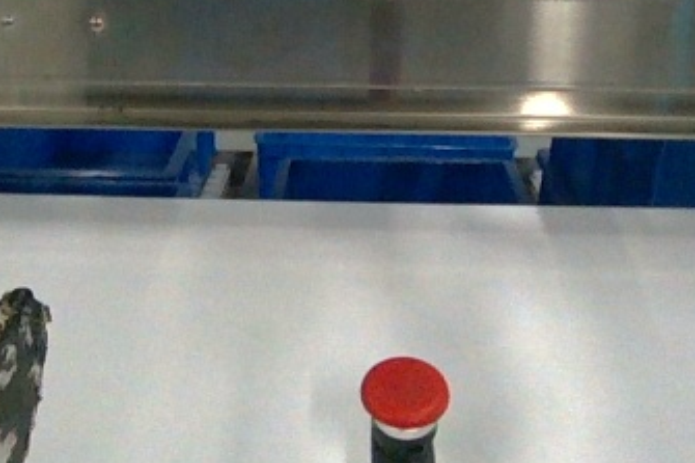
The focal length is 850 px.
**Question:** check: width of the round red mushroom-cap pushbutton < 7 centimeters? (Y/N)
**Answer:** Y

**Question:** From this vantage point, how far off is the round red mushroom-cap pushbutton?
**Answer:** The distance between the lens and the round red mushroom-cap pushbutton is 36 centimeters.

